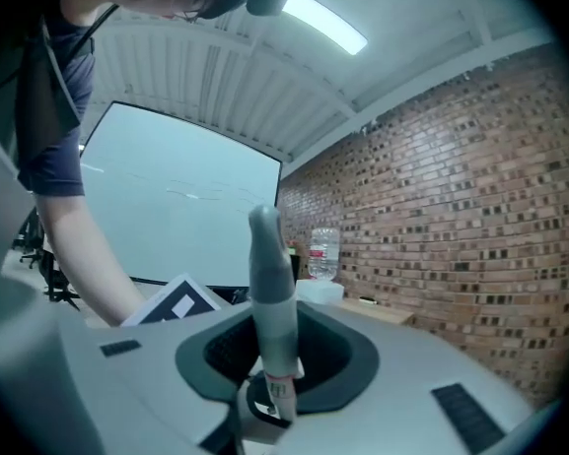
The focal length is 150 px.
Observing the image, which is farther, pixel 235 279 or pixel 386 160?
pixel 386 160

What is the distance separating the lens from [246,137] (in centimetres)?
243.6

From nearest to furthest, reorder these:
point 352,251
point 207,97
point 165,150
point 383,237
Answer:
point 165,150
point 383,237
point 352,251
point 207,97

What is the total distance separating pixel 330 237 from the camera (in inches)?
47.91

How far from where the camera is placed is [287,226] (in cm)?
237.0

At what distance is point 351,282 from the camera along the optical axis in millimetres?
1231

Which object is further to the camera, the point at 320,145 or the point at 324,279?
the point at 320,145

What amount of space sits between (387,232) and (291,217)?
147.2 centimetres

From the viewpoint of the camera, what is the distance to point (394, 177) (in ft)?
3.37

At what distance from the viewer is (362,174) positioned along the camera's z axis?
1317mm

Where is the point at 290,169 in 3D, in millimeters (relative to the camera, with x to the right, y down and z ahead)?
(115, -1085, 2670)

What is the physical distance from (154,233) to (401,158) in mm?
1755

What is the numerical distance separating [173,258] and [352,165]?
1.72 metres

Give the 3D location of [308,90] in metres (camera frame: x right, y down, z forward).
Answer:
(0.304, -1.670, 1.392)

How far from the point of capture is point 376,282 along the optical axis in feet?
3.42

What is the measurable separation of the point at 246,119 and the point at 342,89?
1493 millimetres

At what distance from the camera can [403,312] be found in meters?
0.75
